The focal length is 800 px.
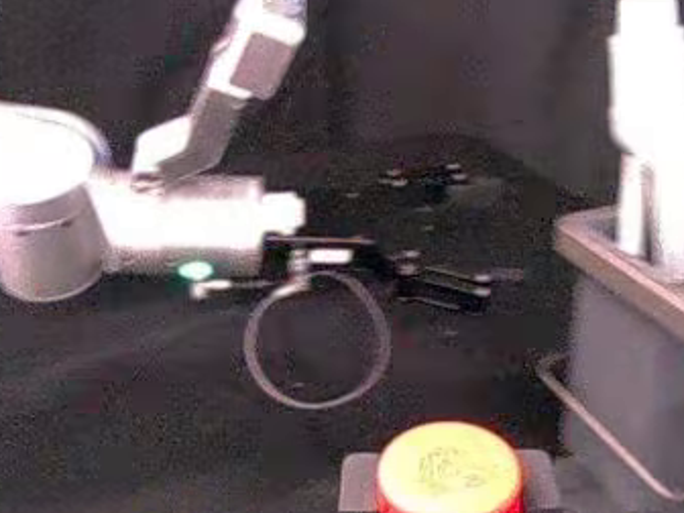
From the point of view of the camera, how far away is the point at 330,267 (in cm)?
46.3

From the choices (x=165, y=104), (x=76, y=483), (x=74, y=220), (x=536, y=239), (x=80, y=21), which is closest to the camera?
(x=74, y=220)

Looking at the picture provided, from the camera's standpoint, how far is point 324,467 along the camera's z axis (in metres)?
0.45

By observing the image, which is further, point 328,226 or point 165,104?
point 165,104

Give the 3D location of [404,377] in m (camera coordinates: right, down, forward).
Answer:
(0.040, 0.077, 0.522)

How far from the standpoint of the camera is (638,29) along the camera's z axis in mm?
332

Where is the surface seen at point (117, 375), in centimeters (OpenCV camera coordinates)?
(-14.3, 7.5, 53.1)

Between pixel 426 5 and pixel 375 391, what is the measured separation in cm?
51.4

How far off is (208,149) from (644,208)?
21.1 cm

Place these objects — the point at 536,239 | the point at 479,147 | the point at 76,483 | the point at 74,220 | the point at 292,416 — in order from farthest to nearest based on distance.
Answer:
the point at 479,147, the point at 536,239, the point at 292,416, the point at 76,483, the point at 74,220

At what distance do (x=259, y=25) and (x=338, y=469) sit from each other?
0.24 m

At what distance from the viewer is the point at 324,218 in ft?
1.55

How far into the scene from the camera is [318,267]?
1.511 ft

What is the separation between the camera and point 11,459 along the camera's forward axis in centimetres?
46.9

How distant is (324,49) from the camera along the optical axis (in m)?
0.86

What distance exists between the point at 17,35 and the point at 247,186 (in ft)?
1.45

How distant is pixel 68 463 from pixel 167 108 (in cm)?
46.5

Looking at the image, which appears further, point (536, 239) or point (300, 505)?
point (536, 239)

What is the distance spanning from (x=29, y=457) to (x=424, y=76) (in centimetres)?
60.7

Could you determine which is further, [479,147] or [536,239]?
[479,147]

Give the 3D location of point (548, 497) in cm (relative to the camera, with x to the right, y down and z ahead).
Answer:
(3.8, 4.4, 14.8)

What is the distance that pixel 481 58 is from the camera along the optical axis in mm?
914

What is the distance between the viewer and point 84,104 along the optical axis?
81.5 centimetres
